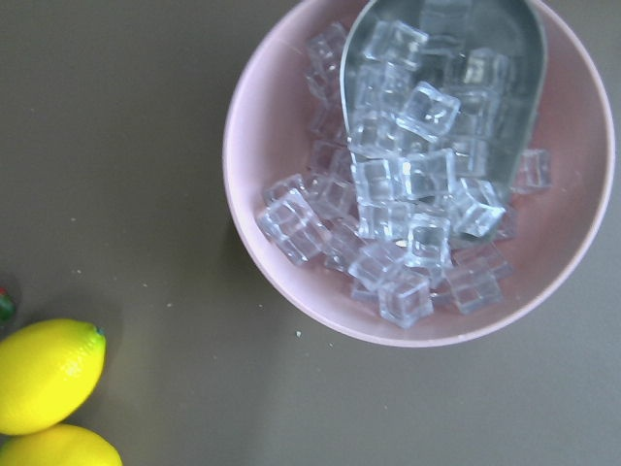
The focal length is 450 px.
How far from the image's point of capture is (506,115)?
0.774 ft

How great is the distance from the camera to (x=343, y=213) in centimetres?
27.3

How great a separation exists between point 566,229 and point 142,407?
1.033 ft

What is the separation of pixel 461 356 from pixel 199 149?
0.815ft

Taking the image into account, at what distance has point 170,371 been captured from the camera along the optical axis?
0.339 metres

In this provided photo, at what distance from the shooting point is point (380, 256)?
0.252m

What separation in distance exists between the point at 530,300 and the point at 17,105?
0.377 m

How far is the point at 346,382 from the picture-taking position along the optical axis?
1.099ft

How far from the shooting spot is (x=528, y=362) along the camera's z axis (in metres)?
0.330

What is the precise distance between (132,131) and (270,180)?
0.415 ft

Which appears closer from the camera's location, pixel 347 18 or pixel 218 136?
pixel 347 18

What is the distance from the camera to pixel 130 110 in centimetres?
33.7

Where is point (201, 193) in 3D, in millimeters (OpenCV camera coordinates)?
(-83, -28, 336)

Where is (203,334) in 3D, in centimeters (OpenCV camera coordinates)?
(-8.2, 7.7, 33.8)

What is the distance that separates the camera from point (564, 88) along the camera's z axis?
0.247 meters

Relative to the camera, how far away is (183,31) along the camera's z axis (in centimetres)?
33.4

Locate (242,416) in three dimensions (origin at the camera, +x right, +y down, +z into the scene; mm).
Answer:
(-52, 140, 338)

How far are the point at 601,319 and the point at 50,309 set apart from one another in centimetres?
41.1

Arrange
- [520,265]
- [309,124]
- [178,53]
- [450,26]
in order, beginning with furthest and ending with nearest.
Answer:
[178,53] → [309,124] → [520,265] → [450,26]

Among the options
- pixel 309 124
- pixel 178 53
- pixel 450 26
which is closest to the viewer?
pixel 450 26

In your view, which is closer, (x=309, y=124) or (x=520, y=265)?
(x=520, y=265)

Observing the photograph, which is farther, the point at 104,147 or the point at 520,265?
the point at 104,147

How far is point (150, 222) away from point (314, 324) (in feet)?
0.476
